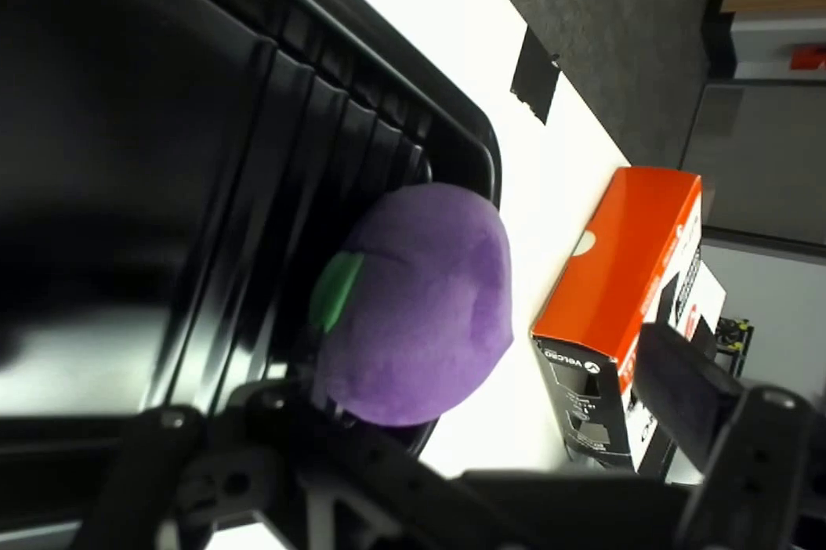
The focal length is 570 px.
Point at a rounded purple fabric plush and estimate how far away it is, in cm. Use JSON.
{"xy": [424, 306], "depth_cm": 17.2}
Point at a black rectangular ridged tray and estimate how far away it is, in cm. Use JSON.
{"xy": [99, 182], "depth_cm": 14.0}
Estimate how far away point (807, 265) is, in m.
3.268
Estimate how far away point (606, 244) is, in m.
0.387
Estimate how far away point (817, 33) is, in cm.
308.6
